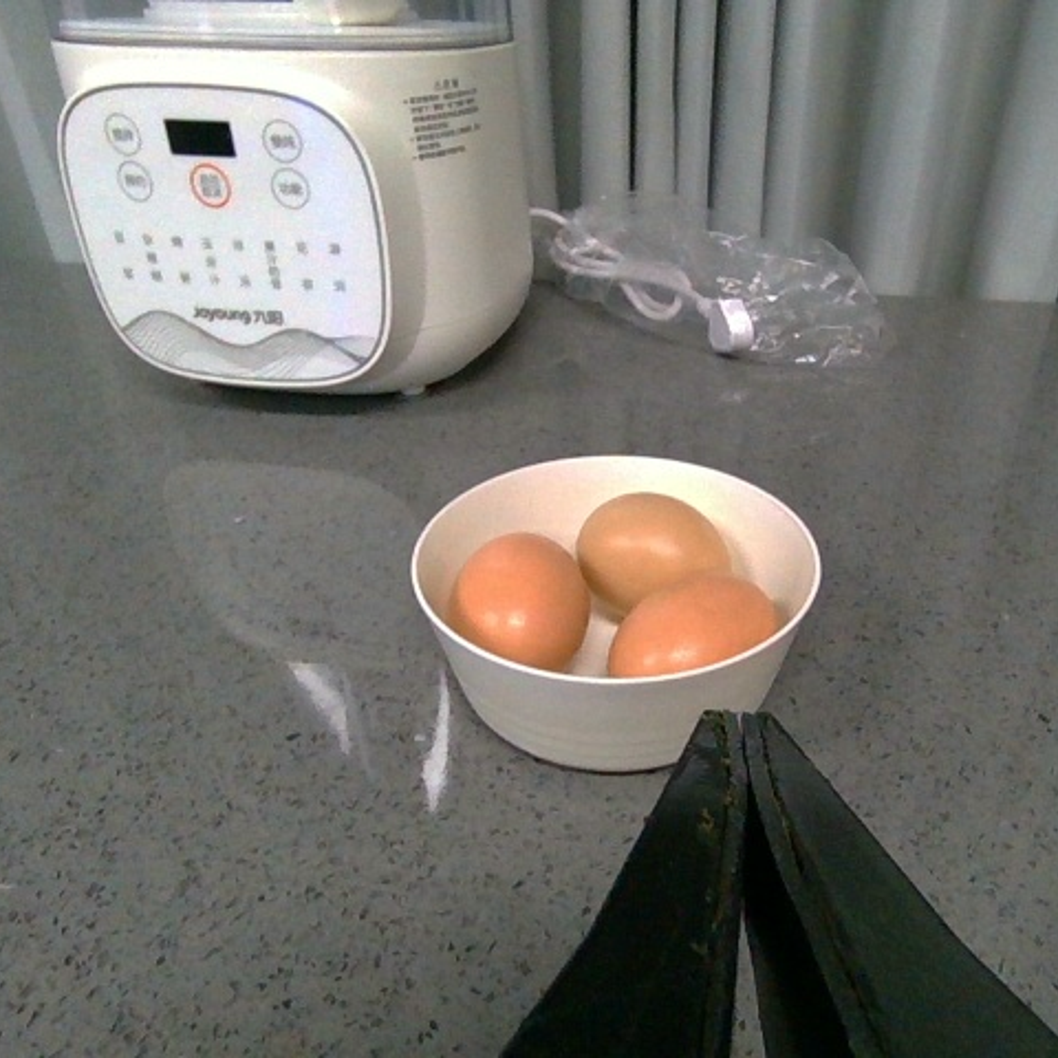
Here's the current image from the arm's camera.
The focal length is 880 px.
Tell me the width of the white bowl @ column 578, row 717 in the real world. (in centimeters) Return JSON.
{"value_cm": 10.7}
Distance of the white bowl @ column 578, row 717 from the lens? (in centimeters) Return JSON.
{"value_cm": 22.2}
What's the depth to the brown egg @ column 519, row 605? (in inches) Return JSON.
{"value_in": 9.8}
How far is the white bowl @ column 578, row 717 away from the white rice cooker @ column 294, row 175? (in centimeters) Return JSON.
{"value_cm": 28.8}
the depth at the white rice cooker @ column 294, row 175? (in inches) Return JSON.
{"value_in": 14.8}
